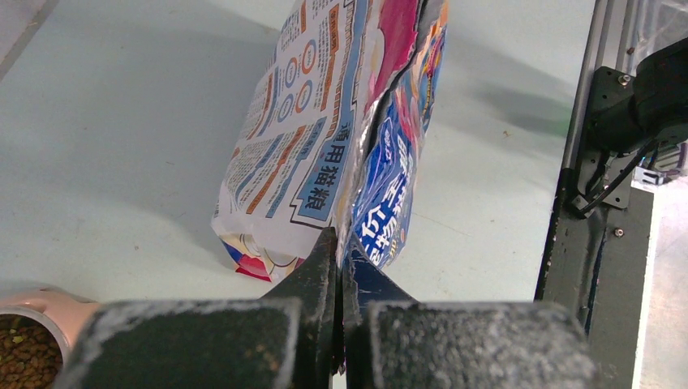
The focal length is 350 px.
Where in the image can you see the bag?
(324, 138)

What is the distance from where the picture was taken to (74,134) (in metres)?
0.419

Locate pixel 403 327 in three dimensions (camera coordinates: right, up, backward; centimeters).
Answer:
(0.5, -1.2, -3.2)

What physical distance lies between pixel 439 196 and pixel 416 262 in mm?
88

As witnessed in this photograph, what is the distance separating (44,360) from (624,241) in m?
0.655

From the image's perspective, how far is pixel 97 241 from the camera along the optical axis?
39.0cm

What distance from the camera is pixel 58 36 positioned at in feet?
1.477

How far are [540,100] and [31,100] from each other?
66.0 centimetres

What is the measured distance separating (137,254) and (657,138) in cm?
58.9

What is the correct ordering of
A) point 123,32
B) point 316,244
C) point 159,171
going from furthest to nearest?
point 123,32 → point 159,171 → point 316,244

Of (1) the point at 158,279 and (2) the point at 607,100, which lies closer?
(1) the point at 158,279

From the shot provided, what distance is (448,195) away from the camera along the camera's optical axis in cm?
43.5

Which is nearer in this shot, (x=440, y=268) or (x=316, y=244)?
(x=316, y=244)

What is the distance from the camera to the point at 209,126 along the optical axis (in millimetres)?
433

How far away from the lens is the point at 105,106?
43.1 cm

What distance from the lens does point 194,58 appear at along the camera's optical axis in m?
0.455

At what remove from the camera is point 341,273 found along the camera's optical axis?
98 millimetres

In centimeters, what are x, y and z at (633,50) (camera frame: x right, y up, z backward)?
(42.3, 21.3, -50.9)
